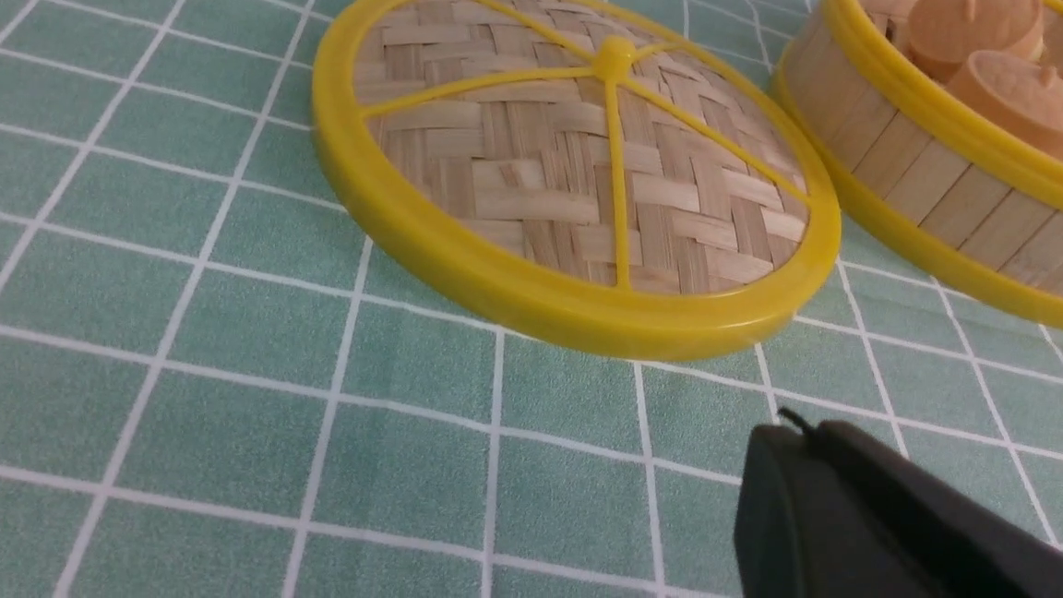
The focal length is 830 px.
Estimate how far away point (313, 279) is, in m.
0.26
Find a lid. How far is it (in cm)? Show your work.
Pixel: (574, 173)
Edge pixels: (314, 73), (831, 269)
Size in the image = √((831 - 314)² + (269 - 73)²) = 553 px
Real size ≈ 20.6 cm
Depth = focal length · real size / size in the image = 830 · 20.6 / 553 = 30.9 cm
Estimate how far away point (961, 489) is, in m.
0.28
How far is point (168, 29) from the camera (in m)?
0.33
